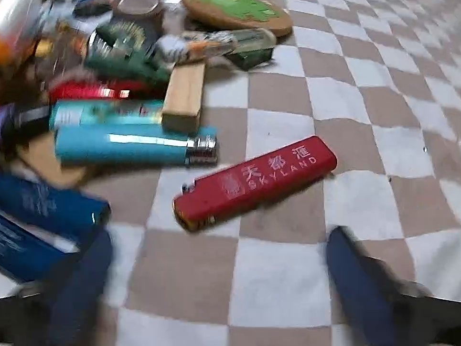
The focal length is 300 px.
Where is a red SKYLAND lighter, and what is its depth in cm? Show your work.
Pixel: (256, 183)
Opposite edges: (246, 161), (262, 205)
Apparent span = √((262 - 246)² + (205 - 161)²) = 47 px
Physical span ≈ 2.1 cm
Depth = focal length · physical span / apparent span = 300 · 2.1 / 47 = 13.4 cm
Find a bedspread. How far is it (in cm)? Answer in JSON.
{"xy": [361, 107], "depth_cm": 17.4}
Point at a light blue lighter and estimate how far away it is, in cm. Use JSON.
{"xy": [132, 150], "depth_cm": 13.4}
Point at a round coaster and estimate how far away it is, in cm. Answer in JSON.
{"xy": [237, 9], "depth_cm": 21.4}
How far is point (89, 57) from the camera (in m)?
0.131
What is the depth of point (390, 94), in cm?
18.6
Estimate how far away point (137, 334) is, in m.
0.087
